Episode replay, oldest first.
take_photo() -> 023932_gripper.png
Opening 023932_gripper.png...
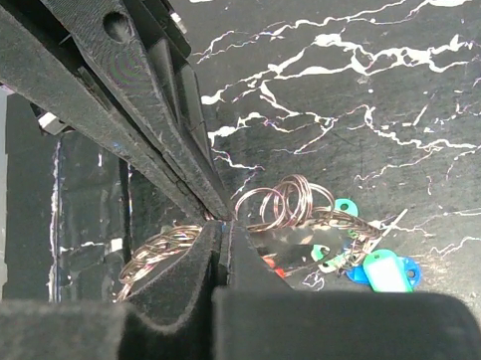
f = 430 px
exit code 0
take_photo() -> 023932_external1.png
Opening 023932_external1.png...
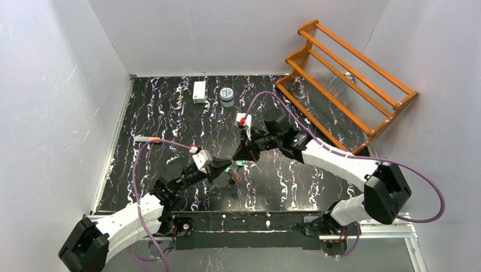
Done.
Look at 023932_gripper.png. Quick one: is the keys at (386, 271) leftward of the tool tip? nope
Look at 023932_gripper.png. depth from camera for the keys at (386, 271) I'd estimate 25.2 cm.
